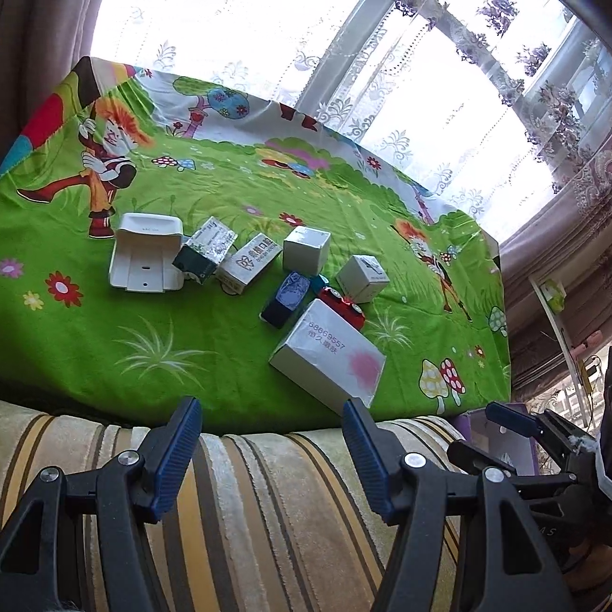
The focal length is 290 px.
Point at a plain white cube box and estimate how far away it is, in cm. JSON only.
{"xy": [362, 277], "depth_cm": 30.5}
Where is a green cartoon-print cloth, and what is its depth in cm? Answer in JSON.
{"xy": [40, 332], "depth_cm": 15.9}
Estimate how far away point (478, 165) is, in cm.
65.3
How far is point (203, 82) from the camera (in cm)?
44.7
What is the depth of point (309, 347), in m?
0.225
